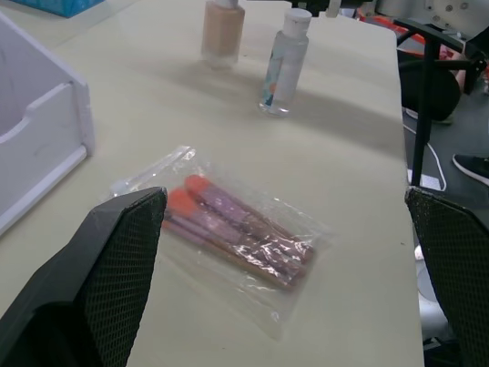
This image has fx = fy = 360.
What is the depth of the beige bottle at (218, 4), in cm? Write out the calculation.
Physical size ~ 3.7 cm
Opposite edges: (206, 3), (240, 6)
Size in pixels = sqrt((240 - 206)**2 + (6 - 3)**2) = 34 px
Distance = focal length * physical size / size in pixels = 360 * 3.7 / 34 = 39.2 cm
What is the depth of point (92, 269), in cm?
6.1
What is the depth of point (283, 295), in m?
0.22
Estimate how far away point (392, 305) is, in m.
0.23
